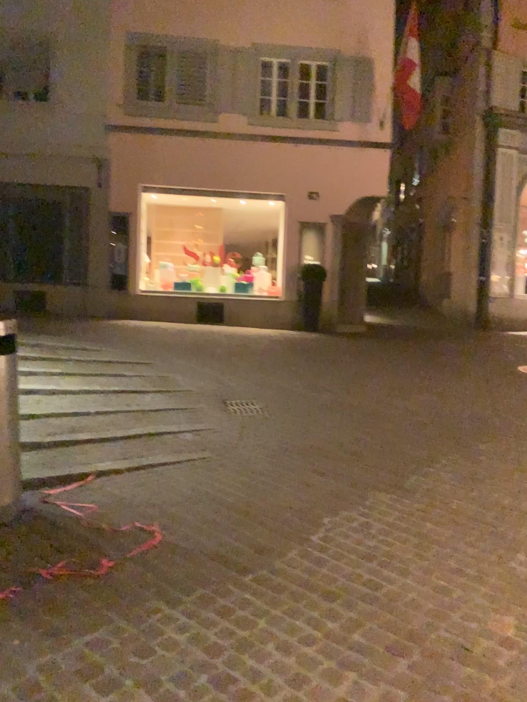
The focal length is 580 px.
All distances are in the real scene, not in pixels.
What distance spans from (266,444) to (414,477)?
125 cm

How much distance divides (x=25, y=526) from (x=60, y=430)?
4.70 ft

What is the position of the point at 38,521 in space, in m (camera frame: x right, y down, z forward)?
(-1.32, 1.05, 3.45)

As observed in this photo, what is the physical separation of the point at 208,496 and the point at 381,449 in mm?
1609

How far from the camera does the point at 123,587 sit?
281 centimetres

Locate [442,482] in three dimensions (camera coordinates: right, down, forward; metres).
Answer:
(1.25, 0.97, 4.09)

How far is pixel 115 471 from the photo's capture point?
4195mm

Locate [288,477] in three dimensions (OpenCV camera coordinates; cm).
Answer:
(18, 96, 419)

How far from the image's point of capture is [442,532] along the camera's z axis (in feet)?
11.1

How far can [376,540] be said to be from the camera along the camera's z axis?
129 inches

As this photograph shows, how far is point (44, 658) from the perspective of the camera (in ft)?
7.64

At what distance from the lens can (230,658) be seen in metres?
2.31

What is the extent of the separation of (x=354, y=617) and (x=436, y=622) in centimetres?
35

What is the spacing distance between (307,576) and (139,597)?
81 centimetres

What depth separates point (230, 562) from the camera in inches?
120

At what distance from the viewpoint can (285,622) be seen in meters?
2.53

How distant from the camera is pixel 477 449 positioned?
4703mm
